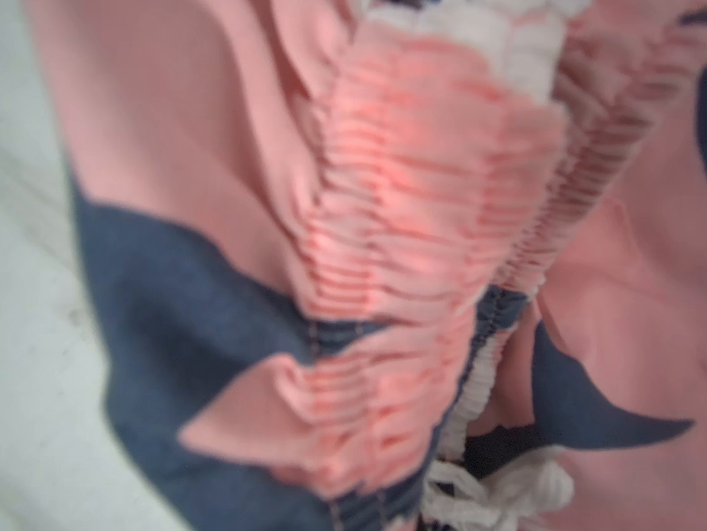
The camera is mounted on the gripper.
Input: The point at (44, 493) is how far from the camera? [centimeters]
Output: about 14.3 cm
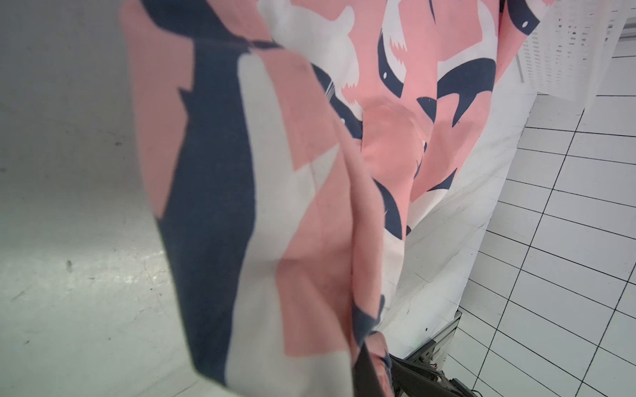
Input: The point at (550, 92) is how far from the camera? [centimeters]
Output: about 39.7 cm
